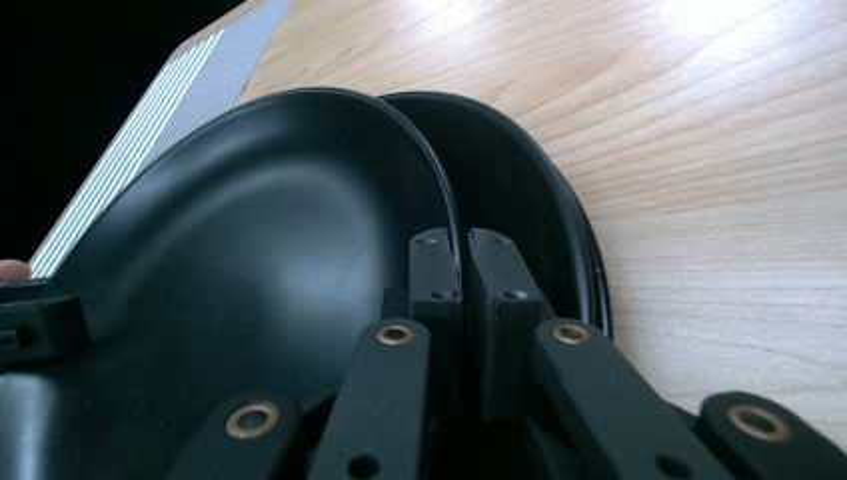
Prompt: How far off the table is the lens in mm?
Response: Approx. 134 millimetres.

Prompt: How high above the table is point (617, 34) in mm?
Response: Approx. 0 millimetres.

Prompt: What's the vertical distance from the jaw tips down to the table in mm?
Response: Approx. 46 millimetres.

